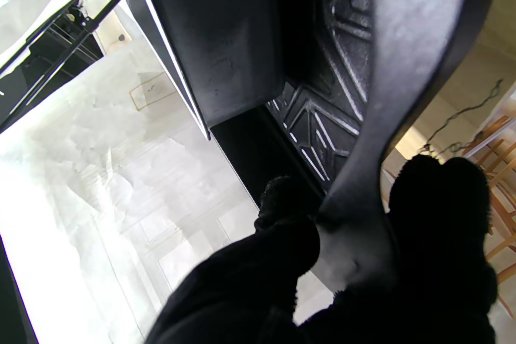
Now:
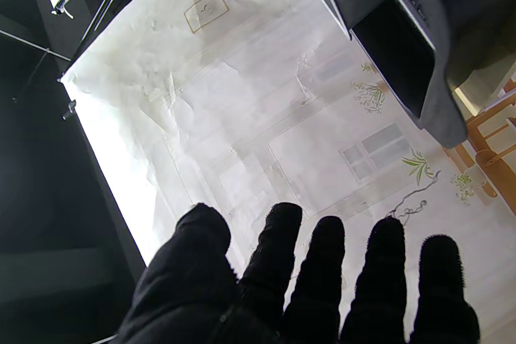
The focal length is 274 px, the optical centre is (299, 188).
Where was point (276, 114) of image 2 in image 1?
[226, 188]
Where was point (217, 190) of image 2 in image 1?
[156, 276]
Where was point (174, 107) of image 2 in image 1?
[110, 184]
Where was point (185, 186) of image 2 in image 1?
[116, 273]
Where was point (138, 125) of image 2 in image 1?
[63, 205]
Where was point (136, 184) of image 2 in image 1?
[52, 276]
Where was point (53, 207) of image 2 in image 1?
out of view
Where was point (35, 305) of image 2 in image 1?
out of view
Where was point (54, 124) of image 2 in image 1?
out of view
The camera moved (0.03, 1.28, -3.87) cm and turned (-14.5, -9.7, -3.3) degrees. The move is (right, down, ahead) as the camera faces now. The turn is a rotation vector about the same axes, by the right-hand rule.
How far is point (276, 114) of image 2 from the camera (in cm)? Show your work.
Match in image 1: (226, 188)
Lens distortion: small
Without the rotation = (226, 188) rotated by (14.5, 9.7, 3.3) degrees = (275, 115)
Parallax in x = 275 - 276 = -1 px, too small to triangulate
Depth ≈ 70.0 cm
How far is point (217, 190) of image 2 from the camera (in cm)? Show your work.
Match in image 1: (156, 276)
Lens distortion: small
Without the rotation = (156, 276) rotated by (14.5, 9.7, 3.3) degrees = (213, 194)
Parallax in x = 213 - 217 = -4 px, too small to triangulate
Depth ≈ 73.0 cm
